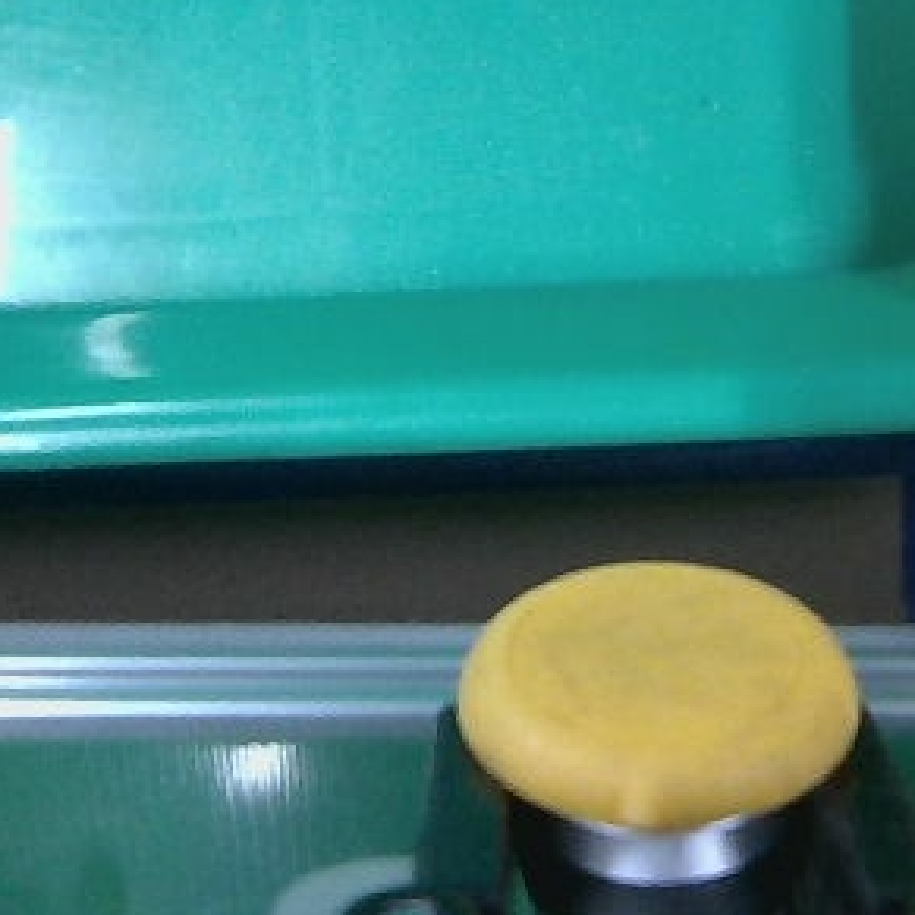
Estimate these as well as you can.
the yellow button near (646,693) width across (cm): 3.8
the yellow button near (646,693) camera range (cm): 13.9
